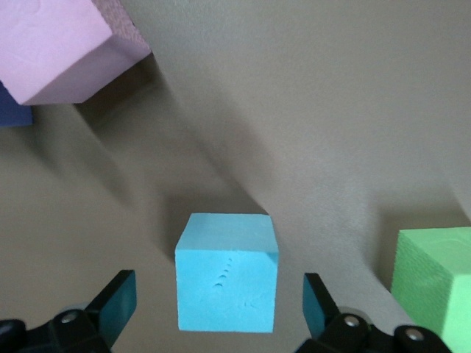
Query: What's the sideways correction so the jaws line up with the green cube seen at <432, 266> (centimetres)?
Result: Right: 13.9 centimetres
Query: What's the sideways correction so the jaws line up with the light blue matte foam cube seen at <226, 253> (centimetres)?
Result: Right: 0.4 centimetres
Query: What's the sideways correction so the jaws line up with the pink block (centimetres)?
Result: Left: 7.4 centimetres
Query: By how much should the gripper move forward to bring its tips level with the green cube seen at <432, 266> (centimetres)?
Result: About 2.4 centimetres
